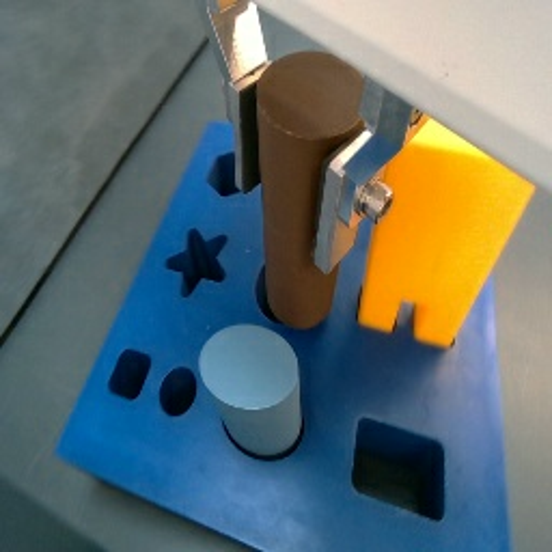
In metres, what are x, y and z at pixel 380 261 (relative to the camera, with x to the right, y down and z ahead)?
(0.054, -0.006, 0.165)

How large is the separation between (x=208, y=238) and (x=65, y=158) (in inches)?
7.62

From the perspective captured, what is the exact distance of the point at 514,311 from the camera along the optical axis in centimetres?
25.2

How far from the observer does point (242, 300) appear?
0.721 feet

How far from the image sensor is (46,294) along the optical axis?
304mm

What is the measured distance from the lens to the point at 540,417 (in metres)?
0.217

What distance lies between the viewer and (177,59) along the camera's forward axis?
1.433 ft

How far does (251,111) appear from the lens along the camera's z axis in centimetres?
13.9

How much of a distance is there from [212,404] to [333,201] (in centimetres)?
11.2

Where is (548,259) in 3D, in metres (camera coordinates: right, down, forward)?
(0.224, -0.011, 0.268)

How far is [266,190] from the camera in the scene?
155 mm

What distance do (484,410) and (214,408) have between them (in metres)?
0.145

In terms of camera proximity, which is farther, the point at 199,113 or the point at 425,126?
the point at 199,113

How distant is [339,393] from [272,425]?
0.053 metres

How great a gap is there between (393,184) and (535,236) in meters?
0.225

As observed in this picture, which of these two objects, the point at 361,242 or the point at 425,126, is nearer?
the point at 425,126

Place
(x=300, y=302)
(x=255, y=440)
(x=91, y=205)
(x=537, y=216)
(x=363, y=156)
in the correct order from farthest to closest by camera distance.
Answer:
(x=91, y=205) > (x=537, y=216) > (x=300, y=302) > (x=255, y=440) > (x=363, y=156)

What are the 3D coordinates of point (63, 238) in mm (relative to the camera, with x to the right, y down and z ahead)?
(-199, -29, 324)

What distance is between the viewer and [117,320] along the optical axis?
0.223 meters

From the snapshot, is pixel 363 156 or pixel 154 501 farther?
pixel 154 501

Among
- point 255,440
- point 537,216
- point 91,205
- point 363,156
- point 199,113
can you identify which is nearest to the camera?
point 363,156

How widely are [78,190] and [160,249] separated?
0.154 meters

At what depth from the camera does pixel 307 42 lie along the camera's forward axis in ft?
1.488
